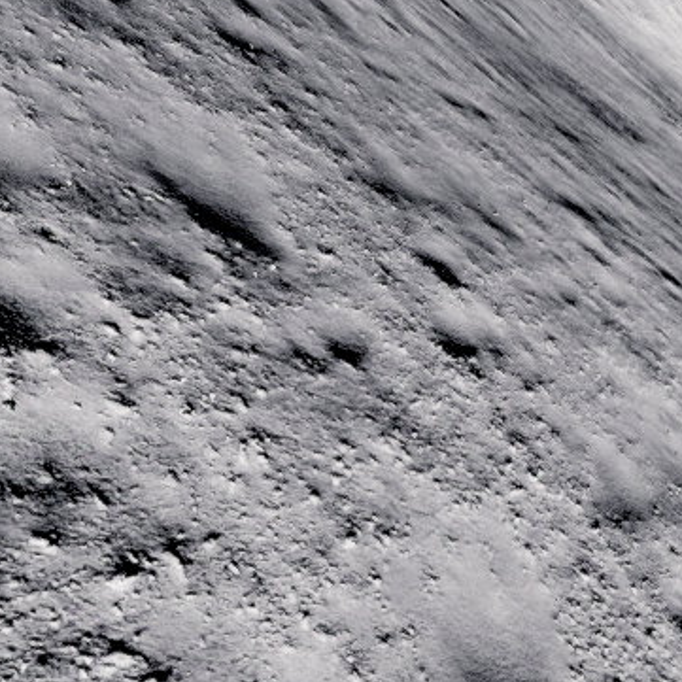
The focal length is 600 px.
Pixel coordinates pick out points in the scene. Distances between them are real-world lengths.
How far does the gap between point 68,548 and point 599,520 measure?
4.26 m

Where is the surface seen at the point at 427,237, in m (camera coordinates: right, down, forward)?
(0.95, -1.07, 6.54)

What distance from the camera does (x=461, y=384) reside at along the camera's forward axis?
5228 mm

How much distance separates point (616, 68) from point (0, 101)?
84.1 ft

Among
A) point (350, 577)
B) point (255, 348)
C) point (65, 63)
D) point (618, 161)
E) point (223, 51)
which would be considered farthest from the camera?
point (618, 161)

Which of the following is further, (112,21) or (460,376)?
(112,21)

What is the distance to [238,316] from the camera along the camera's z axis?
433 centimetres

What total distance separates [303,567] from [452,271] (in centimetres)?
390

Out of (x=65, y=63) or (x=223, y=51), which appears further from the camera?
(x=223, y=51)

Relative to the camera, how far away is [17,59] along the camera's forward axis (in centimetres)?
482

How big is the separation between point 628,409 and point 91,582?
5.87 meters

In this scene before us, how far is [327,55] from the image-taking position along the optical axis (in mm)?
8213

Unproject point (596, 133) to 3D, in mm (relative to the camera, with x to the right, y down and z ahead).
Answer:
(6183, -4930, 14679)

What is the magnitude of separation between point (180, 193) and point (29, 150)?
0.97 meters

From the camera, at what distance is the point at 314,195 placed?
19.2ft

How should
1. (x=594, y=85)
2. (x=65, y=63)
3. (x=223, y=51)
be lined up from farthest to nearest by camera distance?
(x=594, y=85)
(x=223, y=51)
(x=65, y=63)

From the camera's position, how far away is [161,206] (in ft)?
15.2

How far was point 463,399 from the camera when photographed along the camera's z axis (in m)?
5.11

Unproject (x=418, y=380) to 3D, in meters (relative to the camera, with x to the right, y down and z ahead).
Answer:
(0.65, 0.34, 4.95)

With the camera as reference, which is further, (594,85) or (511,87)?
(594,85)

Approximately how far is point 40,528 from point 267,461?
1.25 metres

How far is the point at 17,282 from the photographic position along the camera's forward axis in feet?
11.8

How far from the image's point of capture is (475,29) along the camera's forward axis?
14.3 m
